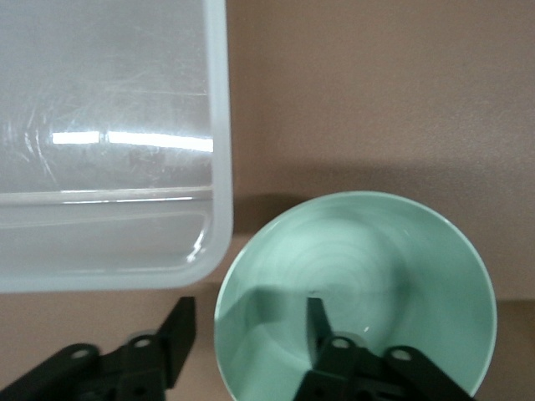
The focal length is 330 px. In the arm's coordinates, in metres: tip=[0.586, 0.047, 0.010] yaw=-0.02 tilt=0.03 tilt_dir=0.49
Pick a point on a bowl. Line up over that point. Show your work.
Bowl: pixel (376, 251)
Going straight down, the gripper lands at: (249, 326)
Gap right in the picture: about 0.068 m
Gap up in the picture: about 0.035 m
Picture right, in the arm's axes = (cos(yaw), sin(yaw)) = (cos(-0.02), sin(-0.02)) = (1.000, -0.020)
Picture up, in the arm's axes = (-sin(yaw), cos(yaw)) = (0.020, 1.000)
Move = gap right * picture right + gap up * picture up = 0.068 * (1.000, -0.020) + 0.035 * (0.020, 1.000) = (0.069, 0.034) m
New position = tip + move = (0.586, 0.047) + (0.069, 0.034) = (0.655, 0.081) m
Distance to move = sqrt(0.069^2 + 0.034^2) = 0.077 m
Lined up to begin with (within 0.02 m)? 0.077 >= 0.02, so no
